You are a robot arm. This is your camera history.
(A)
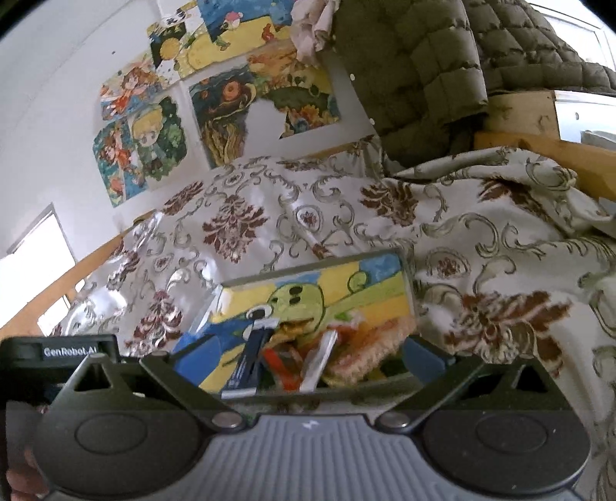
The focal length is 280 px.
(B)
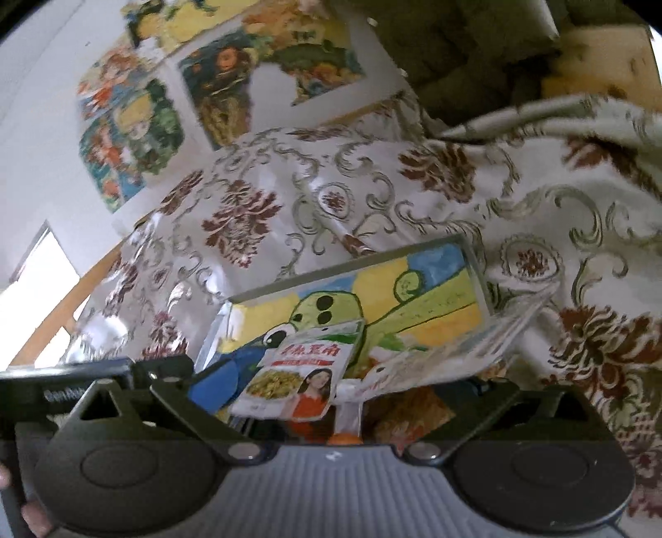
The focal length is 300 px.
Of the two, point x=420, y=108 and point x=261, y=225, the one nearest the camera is point x=261, y=225.
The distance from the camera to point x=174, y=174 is 93.8 centimeters.
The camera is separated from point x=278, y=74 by 76.5 centimeters.
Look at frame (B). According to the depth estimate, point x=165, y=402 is 7.1 centimeters from the camera.
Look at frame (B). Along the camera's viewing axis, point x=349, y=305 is 37.8 centimeters out.
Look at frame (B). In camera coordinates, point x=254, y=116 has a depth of 84.2 centimeters.
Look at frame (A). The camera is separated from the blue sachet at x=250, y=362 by 35.2 centimeters.
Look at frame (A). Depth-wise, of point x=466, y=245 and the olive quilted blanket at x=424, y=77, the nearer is point x=466, y=245.
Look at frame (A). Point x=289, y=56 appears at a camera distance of 84.8 centimeters.
